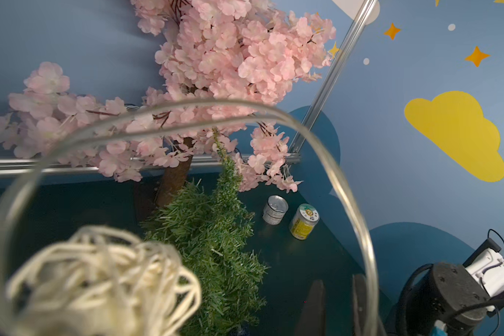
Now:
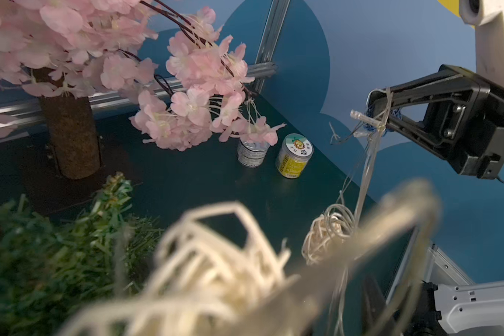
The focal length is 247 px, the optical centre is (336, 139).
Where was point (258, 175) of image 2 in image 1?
[274, 231]
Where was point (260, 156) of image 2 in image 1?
[279, 216]
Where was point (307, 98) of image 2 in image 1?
[319, 182]
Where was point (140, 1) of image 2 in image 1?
[248, 114]
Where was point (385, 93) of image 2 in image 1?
moved
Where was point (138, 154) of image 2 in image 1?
hidden
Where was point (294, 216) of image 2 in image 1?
[296, 270]
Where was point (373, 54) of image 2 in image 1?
[370, 154]
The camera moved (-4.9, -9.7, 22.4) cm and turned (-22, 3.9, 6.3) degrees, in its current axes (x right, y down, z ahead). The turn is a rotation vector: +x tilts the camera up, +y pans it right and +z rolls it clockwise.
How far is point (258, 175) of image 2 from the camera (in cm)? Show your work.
In image 1: (274, 231)
Lens distortion: small, but non-square pixels can throw off triangulation
Estimated depth ≈ 62.6 cm
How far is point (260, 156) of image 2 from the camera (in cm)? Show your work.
In image 1: (279, 216)
Lens distortion: small, but non-square pixels can throw off triangulation
Estimated depth ≈ 63.2 cm
